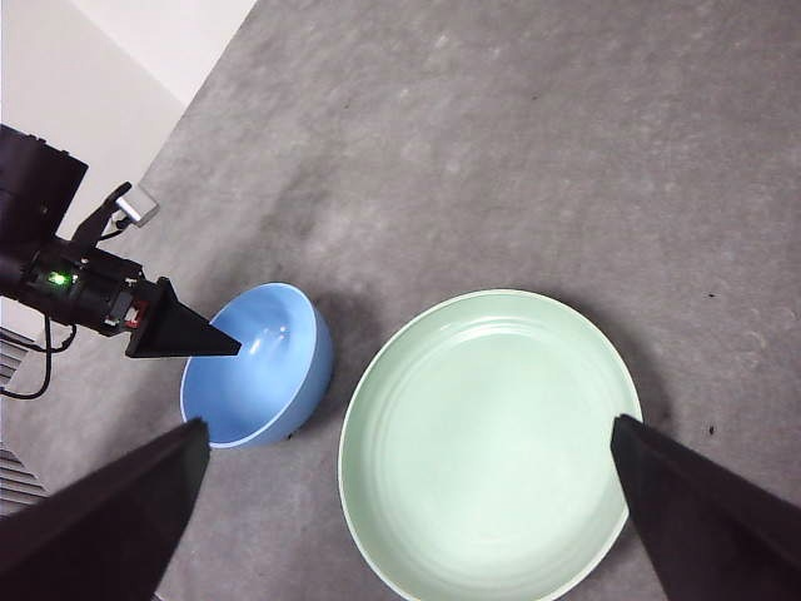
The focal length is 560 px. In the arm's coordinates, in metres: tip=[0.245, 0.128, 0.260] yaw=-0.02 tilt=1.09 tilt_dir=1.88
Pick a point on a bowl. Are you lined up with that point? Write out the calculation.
Bowl: at (257, 395)
Spot straight below the gripper: (653, 591)
Error right in the image ≈ -0.277 m
Error up in the image ≈ 0.165 m
Image right, in the arm's axes = (cos(yaw), sin(yaw)) = (cos(-0.02), sin(-0.02)) = (1.000, -0.020)
Image up, in the arm's axes = (-sin(yaw), cos(yaw)) = (0.020, 1.000)
Move = error right * image right + error up * image up = -0.277 * (1.000, -0.020) + 0.165 * (0.020, 1.000) = (-0.274, 0.171) m
Target = tip + move = (0.245, 0.128) + (-0.274, 0.171) = (-0.029, 0.299) m
Length of the move = sqrt((-0.274)^2 + 0.171^2) = 0.323 m
Lined up (within 0.02 m)? 0.323 >= 0.02, so no
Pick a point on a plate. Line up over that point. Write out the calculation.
Plate: at (479, 487)
Spot straight below the gripper: (653, 591)
Error right in the image ≈ -0.086 m
Error up in the image ≈ 0.062 m
Image right, in the arm's axes = (cos(yaw), sin(yaw)) = (cos(-0.02), sin(-0.02)) = (1.000, -0.020)
Image up, in the arm's axes = (-sin(yaw), cos(yaw)) = (0.020, 1.000)
Move = error right * image right + error up * image up = -0.086 * (1.000, -0.020) + 0.062 * (0.020, 1.000) = (-0.085, 0.064) m
Target = tip + move = (0.245, 0.128) + (-0.085, 0.064) = (0.160, 0.192) m
Length of the move = sqrt((-0.085)^2 + 0.064^2) = 0.106 m
Already lined up (within 0.02 m)? 0.106 >= 0.02, so no
